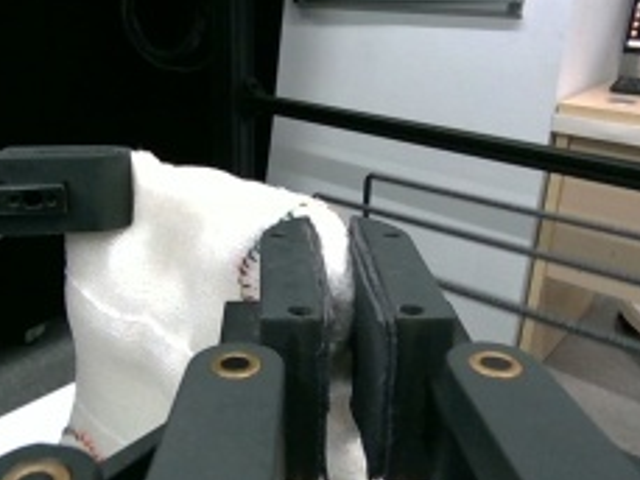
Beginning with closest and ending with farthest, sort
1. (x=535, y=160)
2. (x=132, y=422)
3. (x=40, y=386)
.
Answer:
(x=132, y=422) < (x=535, y=160) < (x=40, y=386)

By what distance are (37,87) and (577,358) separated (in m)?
1.568

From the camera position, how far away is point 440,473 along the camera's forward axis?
8.0 cm

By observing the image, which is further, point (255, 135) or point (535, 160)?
point (255, 135)

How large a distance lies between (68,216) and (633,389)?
1747mm

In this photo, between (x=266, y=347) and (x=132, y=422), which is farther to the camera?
(x=132, y=422)

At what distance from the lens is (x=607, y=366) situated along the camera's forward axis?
1722 millimetres

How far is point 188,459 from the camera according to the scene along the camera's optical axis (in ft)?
0.181

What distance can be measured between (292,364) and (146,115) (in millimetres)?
1562

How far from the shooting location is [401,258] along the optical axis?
0.320 feet

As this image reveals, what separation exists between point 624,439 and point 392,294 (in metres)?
1.599

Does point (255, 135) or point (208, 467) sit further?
point (255, 135)

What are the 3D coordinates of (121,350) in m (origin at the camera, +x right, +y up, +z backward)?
(-0.061, -0.034, -0.182)

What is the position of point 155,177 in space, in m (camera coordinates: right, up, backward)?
(-0.050, 0.019, -0.182)

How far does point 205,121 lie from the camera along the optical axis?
1.690 m

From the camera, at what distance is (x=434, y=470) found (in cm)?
8.2

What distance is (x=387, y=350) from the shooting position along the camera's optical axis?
0.082 m

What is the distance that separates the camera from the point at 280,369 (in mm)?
71

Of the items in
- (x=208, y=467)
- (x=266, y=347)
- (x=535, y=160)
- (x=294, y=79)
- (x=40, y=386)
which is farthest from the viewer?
(x=294, y=79)

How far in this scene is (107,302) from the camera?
184 mm

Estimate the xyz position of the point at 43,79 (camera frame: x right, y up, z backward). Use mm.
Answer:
(-616, 358, -1304)

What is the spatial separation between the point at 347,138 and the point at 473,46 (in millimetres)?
435
